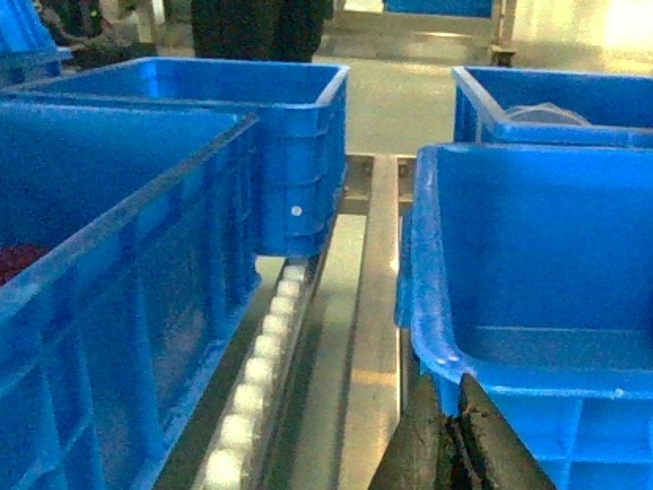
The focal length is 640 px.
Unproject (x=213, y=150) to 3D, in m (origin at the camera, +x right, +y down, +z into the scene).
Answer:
(-0.078, -0.066, 0.458)

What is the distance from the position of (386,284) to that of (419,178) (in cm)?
22.1

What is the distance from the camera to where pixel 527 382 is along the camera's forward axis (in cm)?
18.8

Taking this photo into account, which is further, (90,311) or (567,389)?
(90,311)

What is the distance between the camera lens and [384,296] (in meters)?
0.59

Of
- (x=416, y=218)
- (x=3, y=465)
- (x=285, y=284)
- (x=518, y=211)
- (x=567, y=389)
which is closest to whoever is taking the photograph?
(x=567, y=389)

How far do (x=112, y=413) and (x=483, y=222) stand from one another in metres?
0.31

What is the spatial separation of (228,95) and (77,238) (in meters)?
0.76

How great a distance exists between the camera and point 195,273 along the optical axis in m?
0.45

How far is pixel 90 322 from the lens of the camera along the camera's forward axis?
29.7 centimetres

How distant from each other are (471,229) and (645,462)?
324 millimetres

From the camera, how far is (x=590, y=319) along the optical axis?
52.5 centimetres

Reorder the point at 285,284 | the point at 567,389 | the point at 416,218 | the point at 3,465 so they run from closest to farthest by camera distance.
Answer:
the point at 567,389
the point at 3,465
the point at 416,218
the point at 285,284

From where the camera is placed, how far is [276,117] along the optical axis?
0.63 metres

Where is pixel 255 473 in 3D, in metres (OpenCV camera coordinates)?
(-0.046, 0.150, 0.422)

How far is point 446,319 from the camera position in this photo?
0.765 ft

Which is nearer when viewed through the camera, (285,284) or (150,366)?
(150,366)

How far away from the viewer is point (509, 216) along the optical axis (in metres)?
0.50

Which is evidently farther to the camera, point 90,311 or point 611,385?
point 90,311

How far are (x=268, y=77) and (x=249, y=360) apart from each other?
0.58 metres

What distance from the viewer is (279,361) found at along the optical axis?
53.5cm

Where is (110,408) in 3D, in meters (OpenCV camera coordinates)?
(-0.105, 0.081, 0.325)

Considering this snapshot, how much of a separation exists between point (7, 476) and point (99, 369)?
0.229 ft
